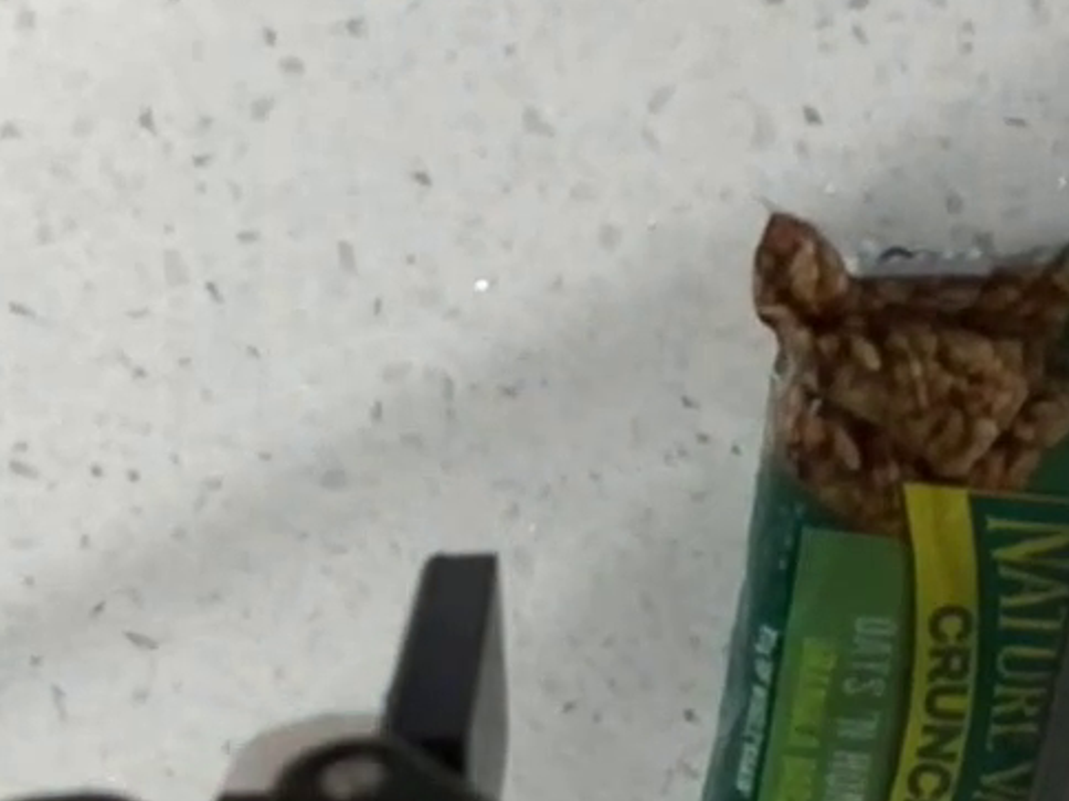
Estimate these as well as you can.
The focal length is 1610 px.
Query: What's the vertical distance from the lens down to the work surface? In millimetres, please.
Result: About 203 mm.
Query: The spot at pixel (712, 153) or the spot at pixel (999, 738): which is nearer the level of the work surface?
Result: The spot at pixel (712, 153).
